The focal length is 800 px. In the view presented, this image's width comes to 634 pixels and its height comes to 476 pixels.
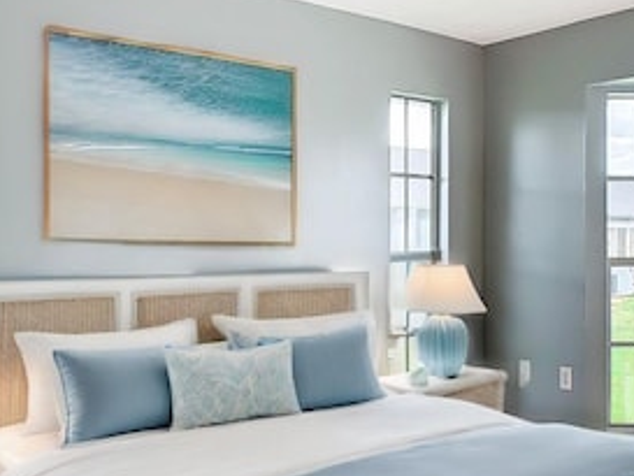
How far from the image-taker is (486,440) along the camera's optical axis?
2.68m

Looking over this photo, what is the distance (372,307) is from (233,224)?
977 mm

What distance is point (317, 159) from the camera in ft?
14.2

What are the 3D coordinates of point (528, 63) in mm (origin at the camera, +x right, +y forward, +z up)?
(1306, 4819, 1068)

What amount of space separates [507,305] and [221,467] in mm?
2846

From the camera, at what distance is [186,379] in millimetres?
3050

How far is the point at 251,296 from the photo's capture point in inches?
155

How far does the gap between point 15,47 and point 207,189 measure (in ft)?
3.29

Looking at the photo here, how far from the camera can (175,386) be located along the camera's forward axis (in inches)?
120

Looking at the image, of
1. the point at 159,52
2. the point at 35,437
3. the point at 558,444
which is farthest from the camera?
the point at 159,52

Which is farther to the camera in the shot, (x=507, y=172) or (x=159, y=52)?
(x=507, y=172)

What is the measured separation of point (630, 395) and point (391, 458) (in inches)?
101

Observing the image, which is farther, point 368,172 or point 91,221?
point 368,172

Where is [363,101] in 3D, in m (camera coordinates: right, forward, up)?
(0.28, 4.51, 0.76)

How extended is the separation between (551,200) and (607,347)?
925 mm

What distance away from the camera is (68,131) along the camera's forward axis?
360 centimetres

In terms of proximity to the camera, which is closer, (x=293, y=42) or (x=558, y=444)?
(x=558, y=444)

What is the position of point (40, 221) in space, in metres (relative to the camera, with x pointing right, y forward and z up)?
(-1.13, 3.53, 0.06)

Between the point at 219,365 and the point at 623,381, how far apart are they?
8.53 feet

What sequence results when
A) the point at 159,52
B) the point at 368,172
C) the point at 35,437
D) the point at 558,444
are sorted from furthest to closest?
1. the point at 368,172
2. the point at 159,52
3. the point at 35,437
4. the point at 558,444

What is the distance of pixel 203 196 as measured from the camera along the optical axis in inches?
155

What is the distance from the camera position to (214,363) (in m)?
3.12

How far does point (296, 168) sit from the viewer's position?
424 centimetres
